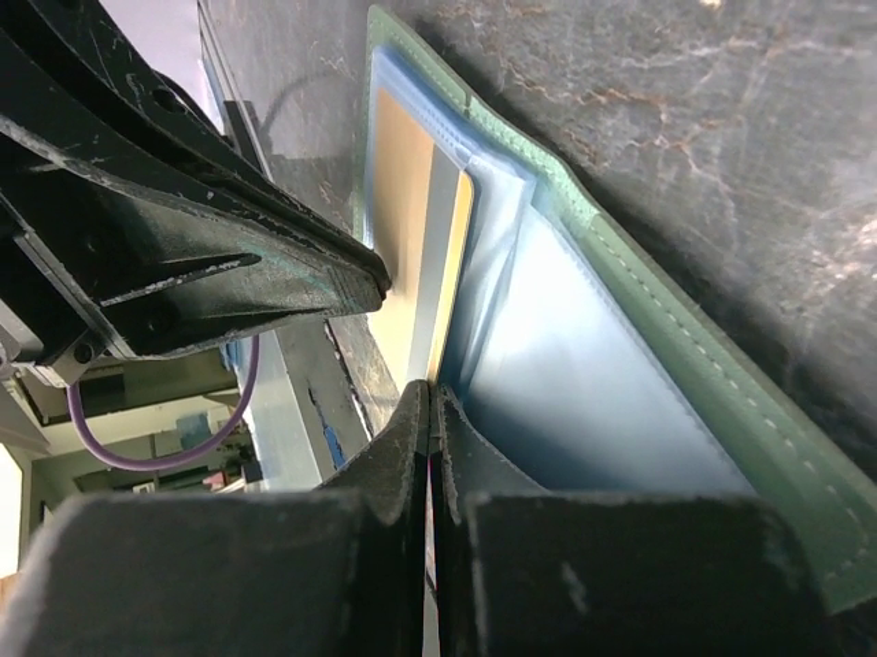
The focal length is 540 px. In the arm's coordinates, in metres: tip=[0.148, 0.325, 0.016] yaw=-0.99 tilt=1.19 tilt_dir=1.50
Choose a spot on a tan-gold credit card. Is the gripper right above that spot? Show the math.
Tan-gold credit card: at (421, 192)
Where the gripper would land: (456, 388)
Offset right in the picture ~ -0.001 m
Offset up in the picture ~ 0.055 m
Picture right, in the arm's axes = (cos(yaw), sin(yaw)) = (cos(-0.99), sin(-0.99)) = (0.549, -0.836)
Picture up, in the arm's axes = (-sin(yaw), cos(yaw)) = (0.836, 0.549)
Move = offset right * picture right + offset up * picture up = -0.001 * (0.549, -0.836) + 0.055 * (0.836, 0.549) = (0.045, 0.031) m
New position = tip + move = (0.148, 0.325) + (0.045, 0.031) = (0.193, 0.356) m
Distance to move = sqrt(0.045**2 + 0.031**2) = 0.055 m
Lined up (within 0.02 m)? 0.055 >= 0.02, so no
